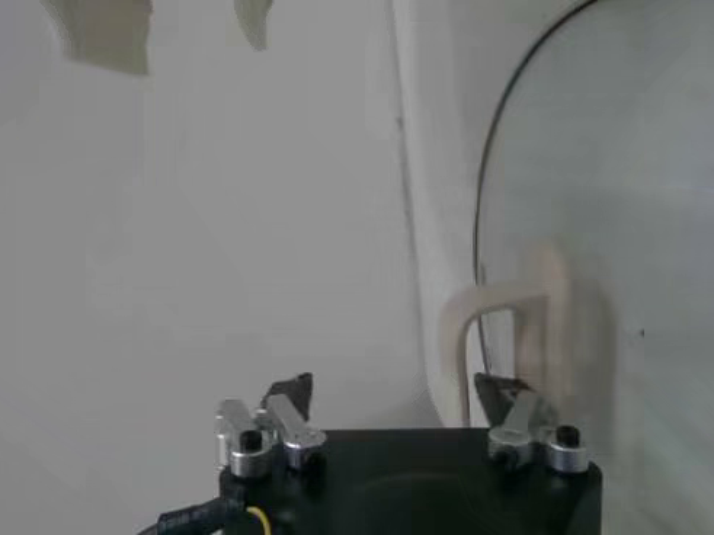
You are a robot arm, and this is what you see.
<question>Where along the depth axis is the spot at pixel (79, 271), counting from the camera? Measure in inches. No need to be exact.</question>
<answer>20 inches from the camera.</answer>
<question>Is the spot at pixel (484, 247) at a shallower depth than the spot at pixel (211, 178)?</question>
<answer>Yes.</answer>
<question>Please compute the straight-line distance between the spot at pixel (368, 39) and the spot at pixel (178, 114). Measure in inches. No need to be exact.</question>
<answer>8 inches or so.</answer>
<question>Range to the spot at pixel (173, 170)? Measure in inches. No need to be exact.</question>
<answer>About 20 inches.</answer>
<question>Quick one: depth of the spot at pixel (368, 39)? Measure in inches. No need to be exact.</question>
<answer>The spot at pixel (368, 39) sits about 20 inches away.</answer>
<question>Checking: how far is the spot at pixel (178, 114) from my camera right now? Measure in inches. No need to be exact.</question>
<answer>The depth is 19 inches.</answer>
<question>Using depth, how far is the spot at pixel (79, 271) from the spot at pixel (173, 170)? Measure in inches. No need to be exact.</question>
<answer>roughly 6 inches</answer>
